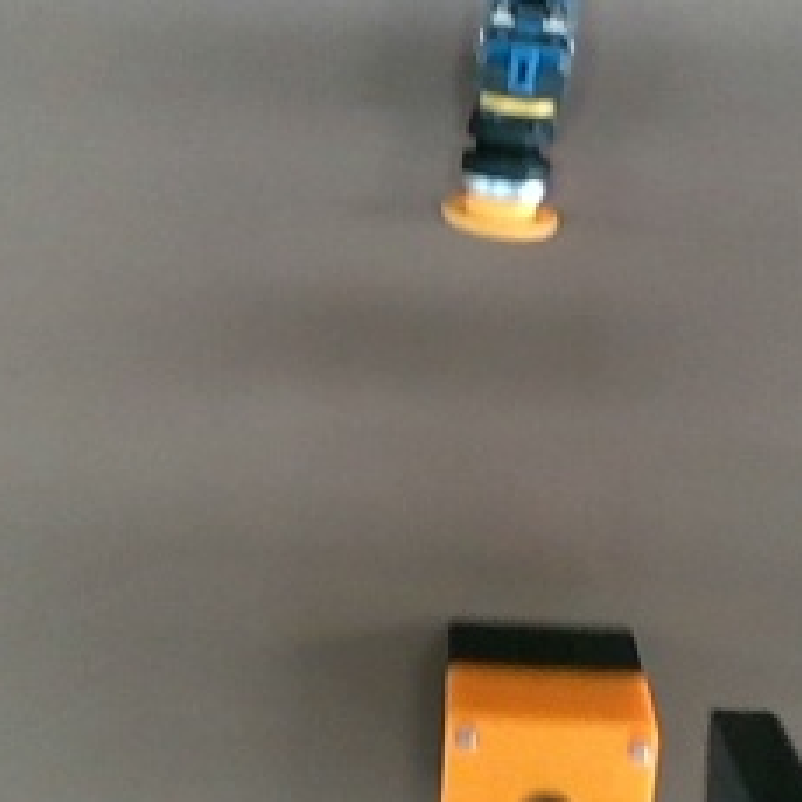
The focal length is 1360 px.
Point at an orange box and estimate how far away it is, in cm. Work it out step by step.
Position in the image: (551, 772)
Opposite edges: (443, 769), (656, 778)
Apparent size = √((656 - 443)² + (778 - 769)²) = 213 px
Actual size ≈ 7.3 cm
Depth = focal length · actual size / apparent size = 1360 · 7.3 / 213 = 46.6 cm
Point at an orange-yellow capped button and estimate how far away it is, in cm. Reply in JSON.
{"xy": [516, 117], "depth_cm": 42.4}
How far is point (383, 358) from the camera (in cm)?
48.4
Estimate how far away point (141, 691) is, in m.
0.53
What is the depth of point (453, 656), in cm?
50.1
